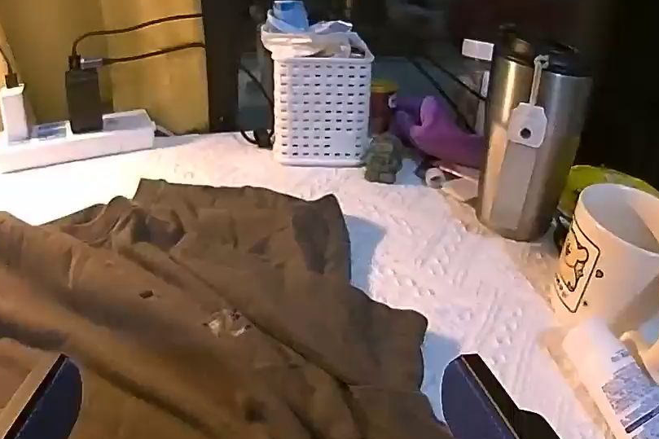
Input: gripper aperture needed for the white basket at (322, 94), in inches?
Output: 3.8 inches
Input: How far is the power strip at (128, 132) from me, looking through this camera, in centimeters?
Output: 55.0 centimeters
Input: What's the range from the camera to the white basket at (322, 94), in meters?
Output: 0.480 meters
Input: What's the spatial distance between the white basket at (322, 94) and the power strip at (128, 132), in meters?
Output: 0.223 meters
